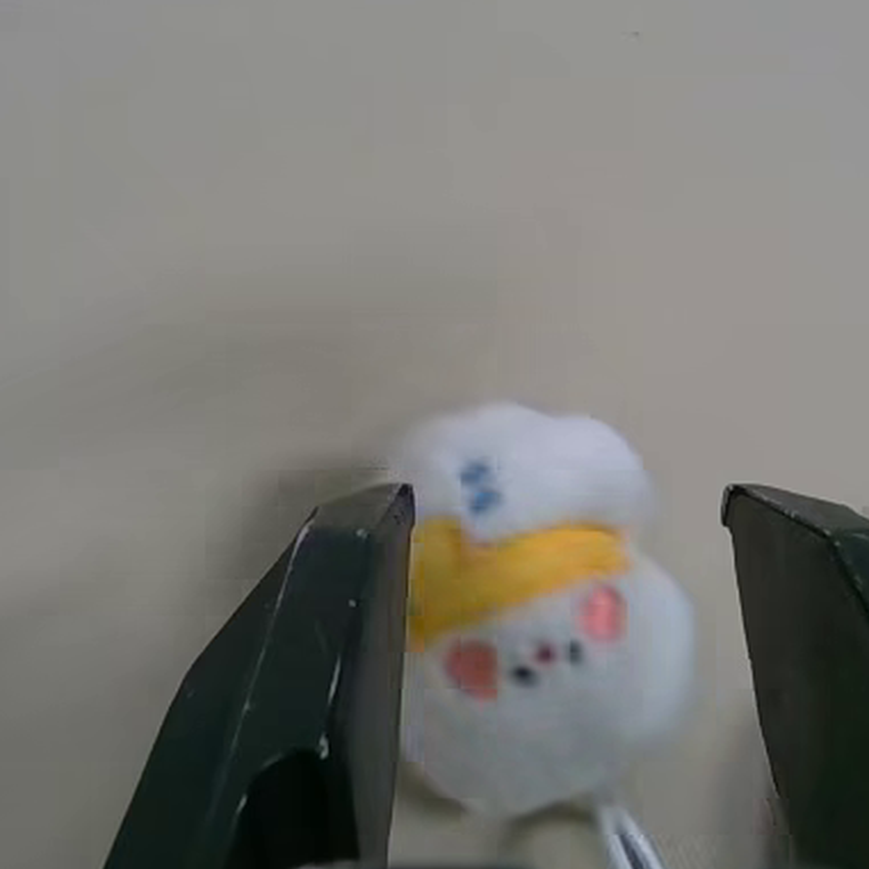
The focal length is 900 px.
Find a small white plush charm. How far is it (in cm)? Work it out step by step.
Position in the image: (550, 639)
Endpoints: (538, 414), (551, 804)
Apparent size = sqrt((551 - 538)^2 + (804 - 414)^2) = 390 px
Real size: about 6.6 cm
Distance from the camera = focal length * real size / apparent size = 900 * 6.6 / 390 = 15.2 cm
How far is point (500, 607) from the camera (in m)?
0.14
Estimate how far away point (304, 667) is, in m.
0.07
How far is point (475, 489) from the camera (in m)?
0.15
